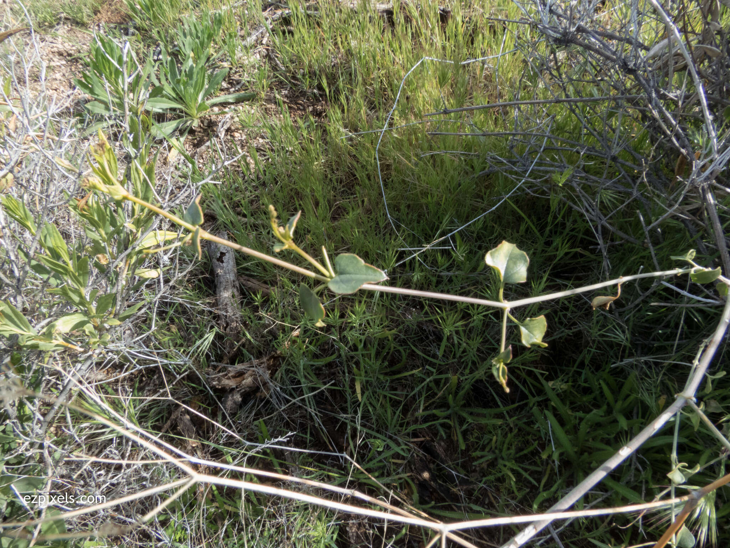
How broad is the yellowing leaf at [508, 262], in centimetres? 2 cm.
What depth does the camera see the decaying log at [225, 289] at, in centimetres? 48 cm.
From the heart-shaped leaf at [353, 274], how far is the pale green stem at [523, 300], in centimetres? 8 cm.
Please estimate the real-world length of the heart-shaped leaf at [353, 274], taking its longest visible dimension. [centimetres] 2 cm.
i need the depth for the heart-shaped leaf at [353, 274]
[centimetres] 22 cm.
